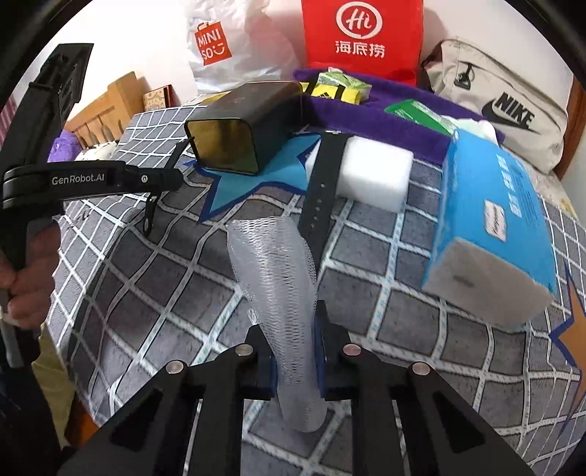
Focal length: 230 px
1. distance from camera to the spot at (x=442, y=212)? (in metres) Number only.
0.141
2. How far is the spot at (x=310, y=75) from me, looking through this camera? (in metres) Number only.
0.318
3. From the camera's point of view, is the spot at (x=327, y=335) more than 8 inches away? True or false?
False.
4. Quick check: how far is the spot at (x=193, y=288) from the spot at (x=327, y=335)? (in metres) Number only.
0.096
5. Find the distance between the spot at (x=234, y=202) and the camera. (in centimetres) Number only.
18.3
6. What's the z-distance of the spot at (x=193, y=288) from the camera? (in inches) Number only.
5.4
